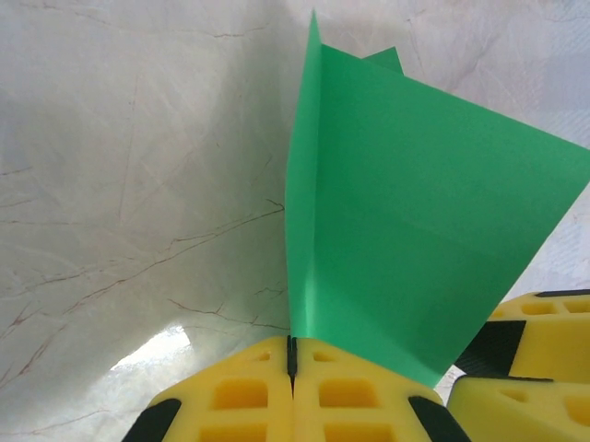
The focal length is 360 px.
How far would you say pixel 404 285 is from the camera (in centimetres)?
11.3

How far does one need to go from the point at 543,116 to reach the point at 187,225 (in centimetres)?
24.7

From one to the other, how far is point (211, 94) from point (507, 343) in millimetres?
122

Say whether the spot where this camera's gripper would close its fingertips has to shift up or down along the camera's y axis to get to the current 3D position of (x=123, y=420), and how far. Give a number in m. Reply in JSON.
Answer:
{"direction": "down", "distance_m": 0.020}

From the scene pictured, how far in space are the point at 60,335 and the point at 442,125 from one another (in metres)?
0.111

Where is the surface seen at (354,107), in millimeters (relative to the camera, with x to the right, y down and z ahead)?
(19, -35, 109)

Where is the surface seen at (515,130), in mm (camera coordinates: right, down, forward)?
(56, -23, 90)

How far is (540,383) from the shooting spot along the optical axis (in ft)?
0.278

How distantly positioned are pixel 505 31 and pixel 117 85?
198mm

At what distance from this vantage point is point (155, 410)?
60 mm

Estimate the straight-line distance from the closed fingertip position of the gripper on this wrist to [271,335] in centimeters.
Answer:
3.5

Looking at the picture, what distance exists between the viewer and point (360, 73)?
0.350 ft

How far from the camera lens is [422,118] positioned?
0.099 m

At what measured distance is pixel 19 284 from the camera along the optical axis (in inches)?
3.15

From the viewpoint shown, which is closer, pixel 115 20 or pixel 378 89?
pixel 115 20

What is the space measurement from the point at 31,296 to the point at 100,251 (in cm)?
1.7

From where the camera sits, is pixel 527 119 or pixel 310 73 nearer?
pixel 310 73

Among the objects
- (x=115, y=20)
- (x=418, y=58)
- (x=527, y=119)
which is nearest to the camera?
(x=115, y=20)

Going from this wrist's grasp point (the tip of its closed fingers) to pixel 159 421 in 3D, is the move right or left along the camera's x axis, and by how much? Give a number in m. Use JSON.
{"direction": "left", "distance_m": 0.022}

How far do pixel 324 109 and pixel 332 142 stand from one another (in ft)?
0.035

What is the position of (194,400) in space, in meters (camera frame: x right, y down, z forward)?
(-0.017, 0.031, 0.063)

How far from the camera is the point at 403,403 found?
61mm

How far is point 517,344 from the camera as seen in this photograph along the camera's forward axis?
118 mm

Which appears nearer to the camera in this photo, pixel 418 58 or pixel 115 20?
pixel 115 20

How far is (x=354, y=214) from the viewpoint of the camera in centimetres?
11.5

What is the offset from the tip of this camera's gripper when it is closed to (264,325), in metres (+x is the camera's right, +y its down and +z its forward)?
(-0.010, 0.000, 0.031)

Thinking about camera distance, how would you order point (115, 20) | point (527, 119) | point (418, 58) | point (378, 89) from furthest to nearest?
point (527, 119)
point (418, 58)
point (378, 89)
point (115, 20)
